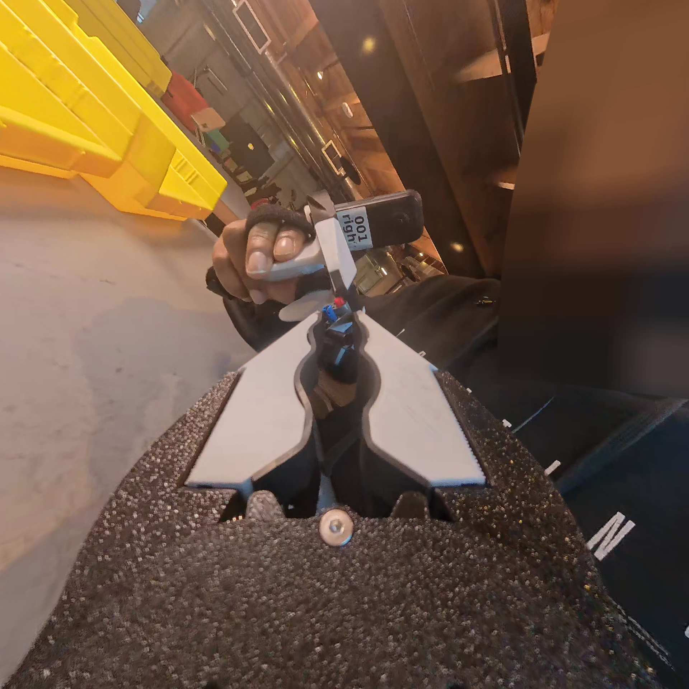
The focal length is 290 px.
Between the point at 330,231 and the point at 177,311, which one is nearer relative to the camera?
the point at 330,231

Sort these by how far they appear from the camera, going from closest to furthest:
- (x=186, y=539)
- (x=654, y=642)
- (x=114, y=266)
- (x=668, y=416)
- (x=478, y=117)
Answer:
(x=186, y=539) → (x=654, y=642) → (x=668, y=416) → (x=114, y=266) → (x=478, y=117)

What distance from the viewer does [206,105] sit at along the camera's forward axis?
2.639m

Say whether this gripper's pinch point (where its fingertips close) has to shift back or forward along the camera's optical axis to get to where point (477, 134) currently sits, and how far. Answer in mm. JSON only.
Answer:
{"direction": "forward", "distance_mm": 3458}

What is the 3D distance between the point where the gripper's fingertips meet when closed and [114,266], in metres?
0.234

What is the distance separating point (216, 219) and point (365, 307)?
415 mm

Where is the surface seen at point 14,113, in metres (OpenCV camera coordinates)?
(-0.215, -0.150, 0.188)

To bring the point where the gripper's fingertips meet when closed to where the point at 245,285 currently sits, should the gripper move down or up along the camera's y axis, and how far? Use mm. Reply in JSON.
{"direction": "up", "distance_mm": 34}

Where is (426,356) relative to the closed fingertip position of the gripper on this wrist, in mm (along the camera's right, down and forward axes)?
(93, 28, 174)

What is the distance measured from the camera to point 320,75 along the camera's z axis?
472.1cm

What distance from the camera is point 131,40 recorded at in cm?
64.6

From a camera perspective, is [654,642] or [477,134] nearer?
[654,642]

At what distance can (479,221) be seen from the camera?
14.221 ft

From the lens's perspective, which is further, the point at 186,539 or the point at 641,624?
the point at 641,624

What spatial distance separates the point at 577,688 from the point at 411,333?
1.072 feet

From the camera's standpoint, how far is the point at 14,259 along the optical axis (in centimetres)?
17.6

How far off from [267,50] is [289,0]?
76.1 centimetres

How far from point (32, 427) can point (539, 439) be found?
310 mm

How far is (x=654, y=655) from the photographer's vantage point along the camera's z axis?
0.503ft

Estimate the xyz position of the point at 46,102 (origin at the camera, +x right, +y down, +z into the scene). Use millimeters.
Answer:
(-278, -226, 269)

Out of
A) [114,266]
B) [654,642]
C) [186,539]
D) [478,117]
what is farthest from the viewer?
[478,117]

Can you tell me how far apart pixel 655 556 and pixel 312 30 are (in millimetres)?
5914

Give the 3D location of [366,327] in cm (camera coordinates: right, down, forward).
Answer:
(0.9, -0.7, 12.1)

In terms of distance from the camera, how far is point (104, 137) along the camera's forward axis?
29.0 cm

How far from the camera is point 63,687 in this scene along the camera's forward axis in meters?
0.037

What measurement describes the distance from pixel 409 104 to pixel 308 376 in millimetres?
4484

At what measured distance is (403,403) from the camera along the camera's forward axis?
3.30 inches
